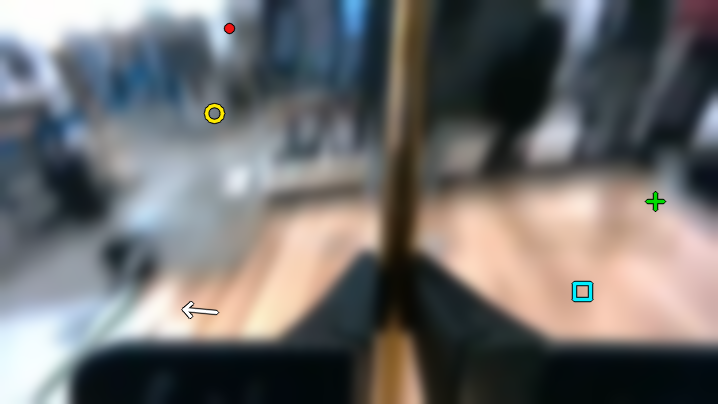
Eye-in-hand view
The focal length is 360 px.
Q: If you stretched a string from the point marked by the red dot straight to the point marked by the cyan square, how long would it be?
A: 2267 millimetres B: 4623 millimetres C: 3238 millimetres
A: B
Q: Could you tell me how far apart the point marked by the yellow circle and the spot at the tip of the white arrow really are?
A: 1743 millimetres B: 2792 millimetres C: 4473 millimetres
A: C
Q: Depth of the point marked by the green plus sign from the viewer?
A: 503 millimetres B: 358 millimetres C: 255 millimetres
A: A
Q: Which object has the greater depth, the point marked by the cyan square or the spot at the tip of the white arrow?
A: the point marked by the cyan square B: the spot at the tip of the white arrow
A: B
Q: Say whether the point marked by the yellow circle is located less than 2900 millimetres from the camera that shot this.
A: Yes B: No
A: B
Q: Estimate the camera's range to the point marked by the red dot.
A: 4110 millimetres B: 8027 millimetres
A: A
